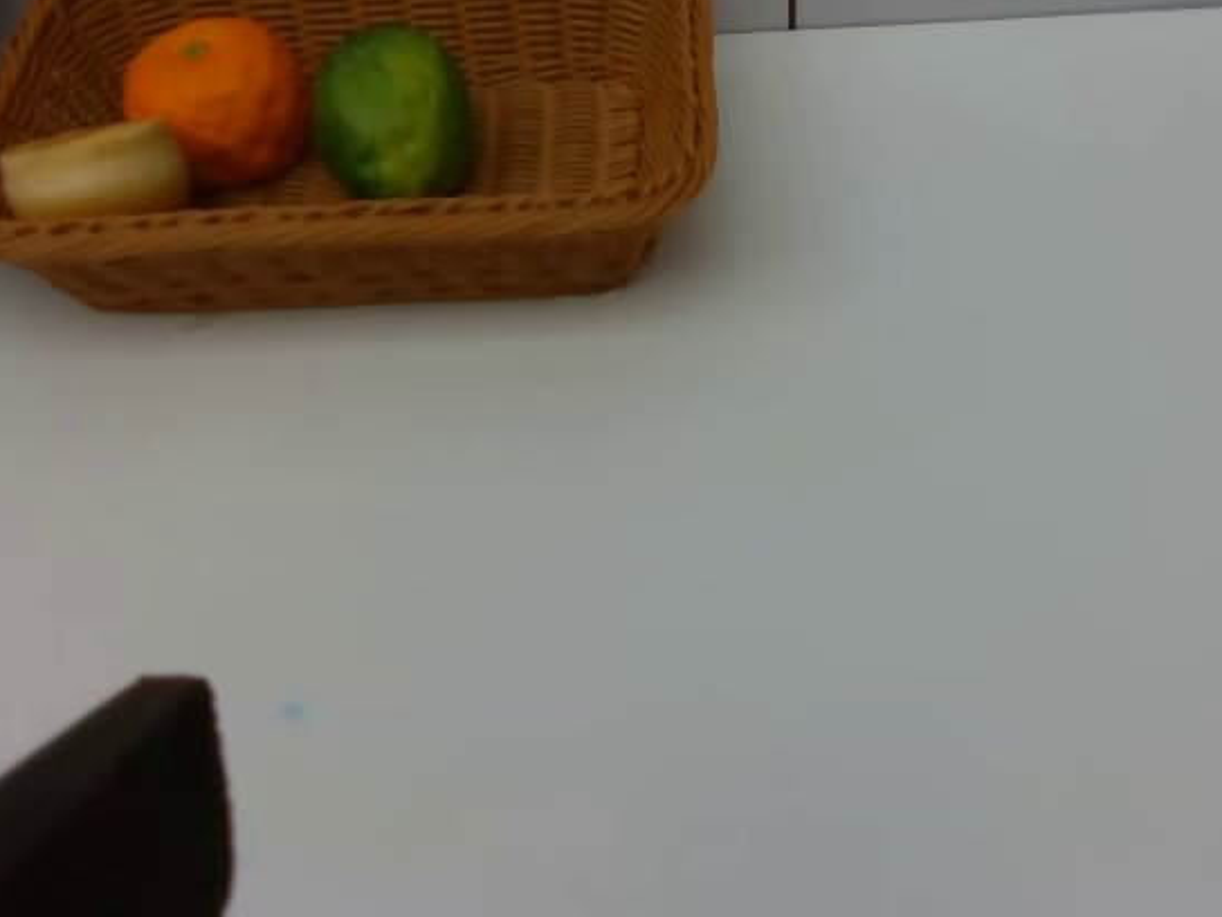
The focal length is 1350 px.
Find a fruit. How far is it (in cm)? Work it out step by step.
Position in the image: (221, 79)
Edges: (183, 146), (277, 38)
Span in the image = √((277 - 183)² + (146 - 38)²) = 143 px
True span ≈ 6.2 cm
Depth = focal length · true span / span in the image = 1350 · 6.2 / 143 = 58.5 cm
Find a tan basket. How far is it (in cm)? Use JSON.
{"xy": [580, 39], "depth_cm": 61.2}
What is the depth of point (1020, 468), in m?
0.460
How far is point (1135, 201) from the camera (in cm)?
55.1
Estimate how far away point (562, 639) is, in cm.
42.5
